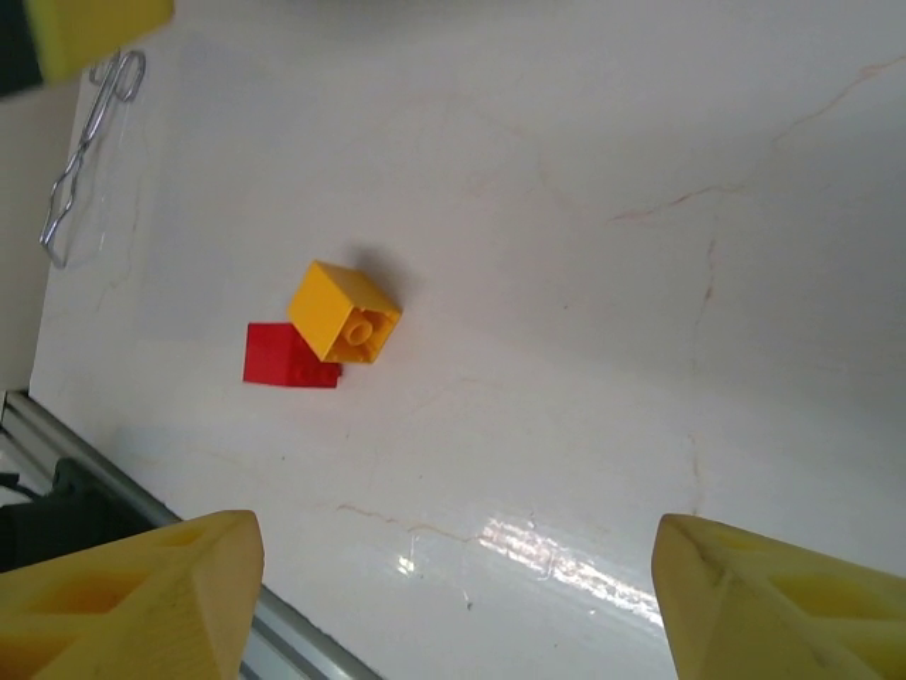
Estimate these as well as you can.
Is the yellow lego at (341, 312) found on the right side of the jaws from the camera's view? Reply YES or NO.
NO.
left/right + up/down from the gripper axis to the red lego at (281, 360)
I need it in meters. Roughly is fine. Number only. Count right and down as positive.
[-0.09, 0.06]
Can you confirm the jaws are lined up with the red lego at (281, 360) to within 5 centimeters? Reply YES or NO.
NO.
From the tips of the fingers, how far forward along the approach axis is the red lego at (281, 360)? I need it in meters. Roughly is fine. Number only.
0.17
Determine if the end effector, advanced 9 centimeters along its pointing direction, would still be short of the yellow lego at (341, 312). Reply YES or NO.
YES.
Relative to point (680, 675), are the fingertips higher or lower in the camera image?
Higher.
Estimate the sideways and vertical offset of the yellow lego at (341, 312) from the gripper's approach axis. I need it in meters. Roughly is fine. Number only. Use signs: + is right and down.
[-0.05, 0.03]
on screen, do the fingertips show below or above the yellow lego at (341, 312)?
Below.
